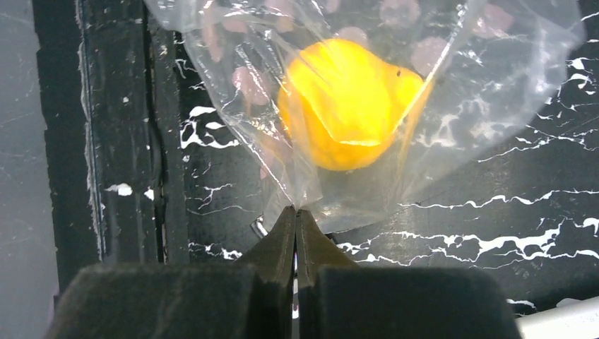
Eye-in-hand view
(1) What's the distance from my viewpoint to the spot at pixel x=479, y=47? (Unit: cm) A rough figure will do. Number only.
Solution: 24
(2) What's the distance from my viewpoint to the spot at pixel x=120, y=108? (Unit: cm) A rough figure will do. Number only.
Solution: 31
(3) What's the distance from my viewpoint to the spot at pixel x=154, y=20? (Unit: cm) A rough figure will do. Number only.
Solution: 30
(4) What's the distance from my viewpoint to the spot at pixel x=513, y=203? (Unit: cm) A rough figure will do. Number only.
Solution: 25
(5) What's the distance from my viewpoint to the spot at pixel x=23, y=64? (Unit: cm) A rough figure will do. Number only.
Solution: 32
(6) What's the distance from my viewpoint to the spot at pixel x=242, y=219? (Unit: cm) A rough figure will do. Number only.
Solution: 29
